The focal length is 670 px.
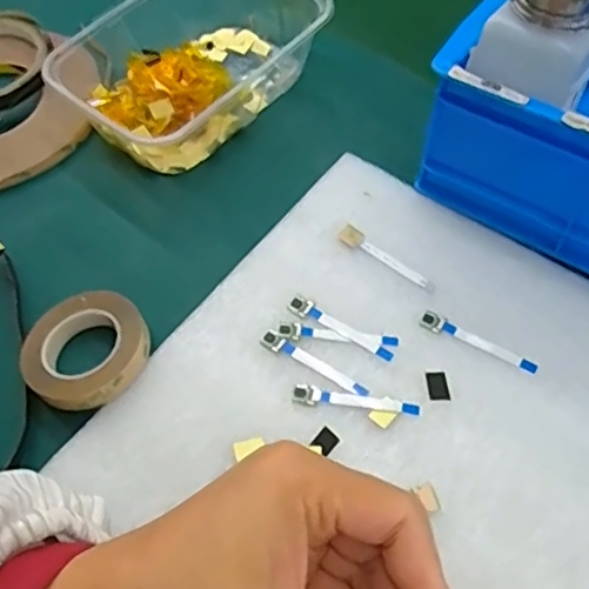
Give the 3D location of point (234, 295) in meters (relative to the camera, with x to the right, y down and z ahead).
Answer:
(-0.032, 0.001, 0.357)

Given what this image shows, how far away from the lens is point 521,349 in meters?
0.333

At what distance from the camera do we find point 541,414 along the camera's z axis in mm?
316

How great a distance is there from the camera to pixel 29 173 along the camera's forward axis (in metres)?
0.419

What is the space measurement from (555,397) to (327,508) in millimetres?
158

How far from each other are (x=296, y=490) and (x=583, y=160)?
0.209 meters

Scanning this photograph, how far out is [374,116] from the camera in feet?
1.408

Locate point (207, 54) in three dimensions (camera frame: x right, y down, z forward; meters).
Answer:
(-0.061, -0.168, 0.468)

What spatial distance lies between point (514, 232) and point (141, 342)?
209 millimetres

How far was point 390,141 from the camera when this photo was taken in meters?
0.418

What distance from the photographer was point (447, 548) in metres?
0.281

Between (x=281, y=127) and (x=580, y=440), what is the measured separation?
25.5 cm

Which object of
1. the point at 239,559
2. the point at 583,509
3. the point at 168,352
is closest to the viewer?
the point at 239,559

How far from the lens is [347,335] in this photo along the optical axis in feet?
1.113

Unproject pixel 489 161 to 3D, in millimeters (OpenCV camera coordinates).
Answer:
(101, -69, 348)

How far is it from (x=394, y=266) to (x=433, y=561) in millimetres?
180

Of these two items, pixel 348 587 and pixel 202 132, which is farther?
pixel 202 132

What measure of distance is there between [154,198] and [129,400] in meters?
0.140

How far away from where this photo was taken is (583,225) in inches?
13.32

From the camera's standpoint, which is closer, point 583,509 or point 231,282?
point 583,509

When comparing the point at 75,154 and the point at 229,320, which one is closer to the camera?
the point at 229,320

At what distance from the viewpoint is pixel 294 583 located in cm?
20.4

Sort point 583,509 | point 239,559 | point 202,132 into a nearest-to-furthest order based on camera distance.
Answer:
1. point 239,559
2. point 583,509
3. point 202,132
